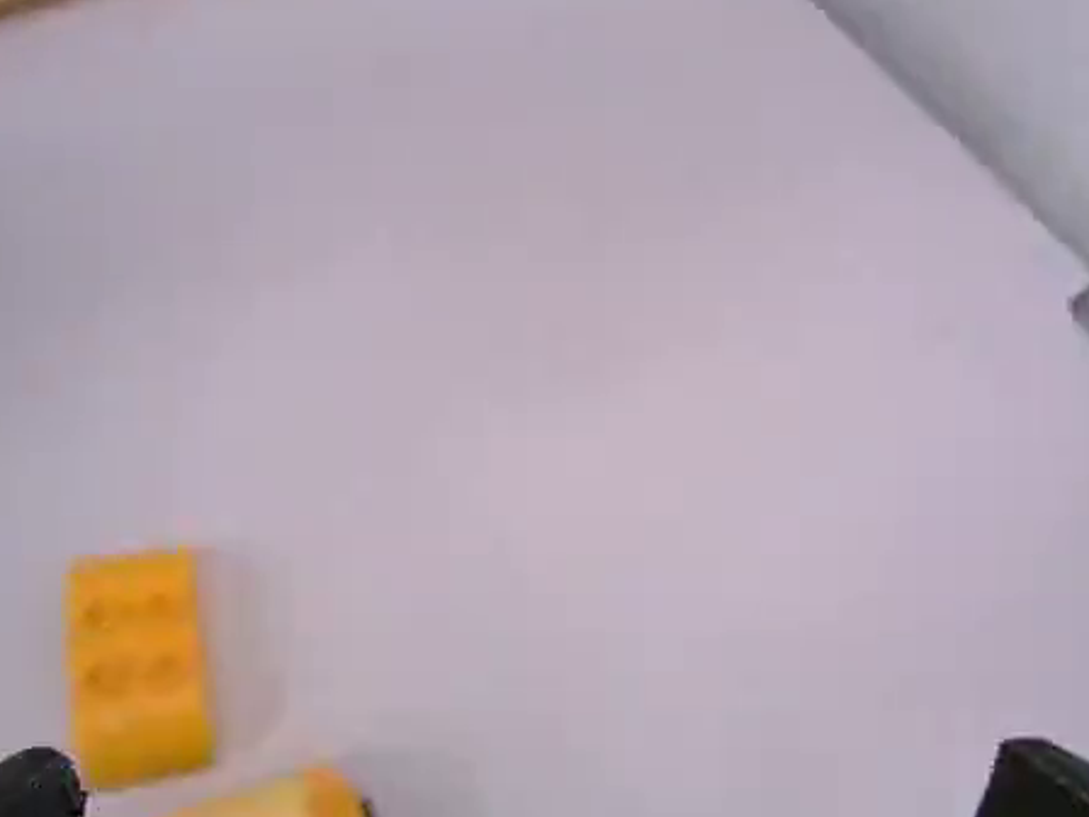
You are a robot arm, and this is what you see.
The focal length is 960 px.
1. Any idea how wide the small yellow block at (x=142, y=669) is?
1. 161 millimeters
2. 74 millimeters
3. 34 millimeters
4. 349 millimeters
3. 34 millimeters
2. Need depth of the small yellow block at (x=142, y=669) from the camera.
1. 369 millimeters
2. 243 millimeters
2. 243 millimeters
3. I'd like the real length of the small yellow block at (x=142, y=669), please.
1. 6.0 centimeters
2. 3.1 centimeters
1. 6.0 centimeters
